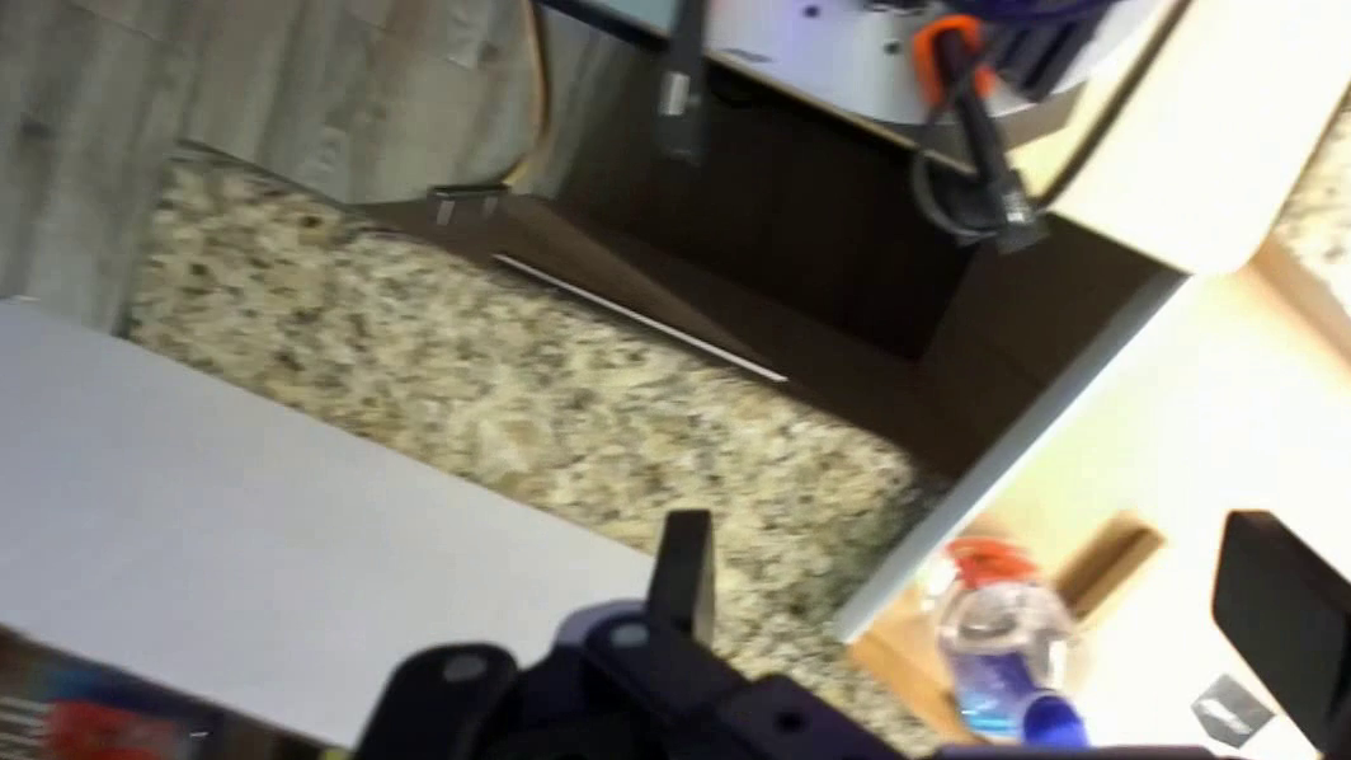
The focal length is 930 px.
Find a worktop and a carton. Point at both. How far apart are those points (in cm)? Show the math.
Worktop: at (486, 367), depth ~ 53.9 cm
Carton: at (1110, 570), depth ~ 57.7 cm
Offset across the image ~ 39.2 cm
Depth offset = 57.7 - 53.9 = 3.8 cm
Distance = sqrt(offset across the image**2 + depth offset**2) = sqrt(39.2**2 + 3.8**2) = 39.4 cm
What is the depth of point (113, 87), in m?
1.337
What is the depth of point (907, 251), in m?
1.297
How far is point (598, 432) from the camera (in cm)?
54.8
